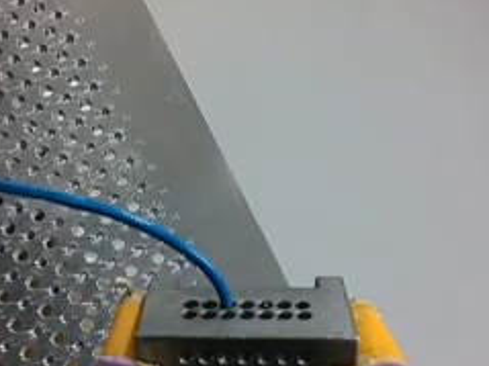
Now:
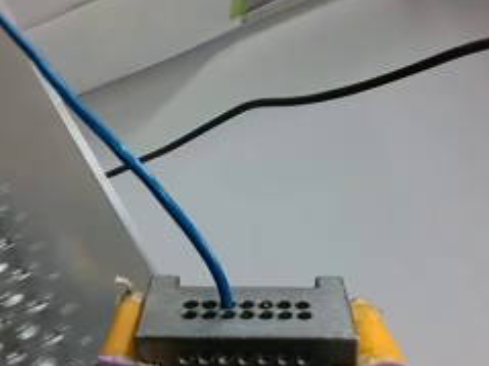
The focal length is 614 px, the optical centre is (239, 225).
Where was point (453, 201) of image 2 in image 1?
[431, 53]
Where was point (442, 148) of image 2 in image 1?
[429, 2]
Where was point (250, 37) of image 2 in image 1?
out of view
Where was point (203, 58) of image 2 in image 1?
out of view
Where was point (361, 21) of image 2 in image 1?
out of view
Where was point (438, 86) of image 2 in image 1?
out of view
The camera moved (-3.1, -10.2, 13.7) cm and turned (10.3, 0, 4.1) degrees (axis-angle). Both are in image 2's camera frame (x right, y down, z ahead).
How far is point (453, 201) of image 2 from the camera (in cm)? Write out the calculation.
In image 1: (431, 53)
Lens distortion: small
Without the rotation = (431, 53) rotated by (-10.3, 0, -4.1) degrees = (416, 155)
Parallax in y = 155 - 201 = -46 px
Pixels from centre = 155 - 225 = -70 px
Depth = (focal length * move down - pixels from centre * move ahead) / parallax = (614 * (-10.2) - (-70) * 13.7) / (-46) = (-6262.8 - (-959)) / (-46) = -5303.8 / (-46) = 115.3 cm
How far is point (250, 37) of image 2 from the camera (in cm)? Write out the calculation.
In image 1: out of view, so can't triangulate
Depth: about 128.1 cm
